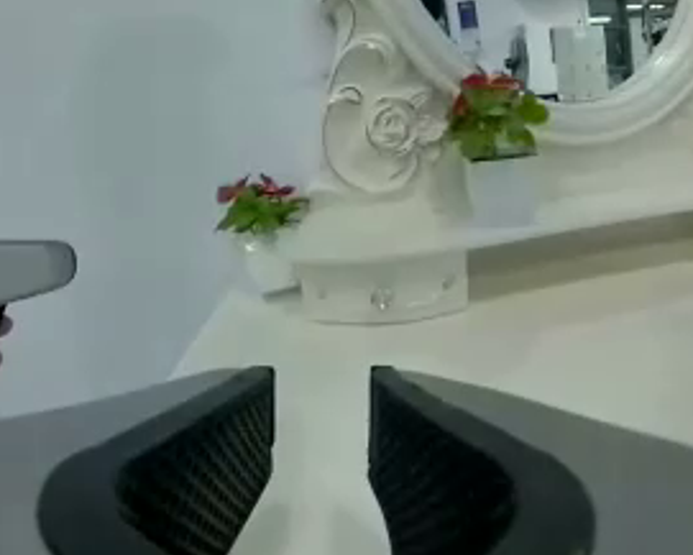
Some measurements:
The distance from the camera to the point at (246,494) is 104 mm.
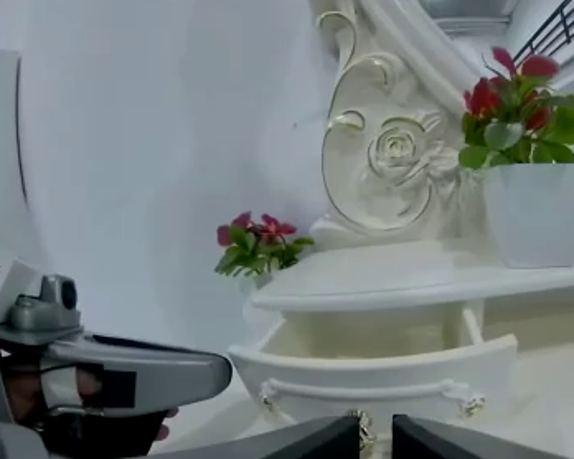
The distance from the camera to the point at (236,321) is 405 mm.
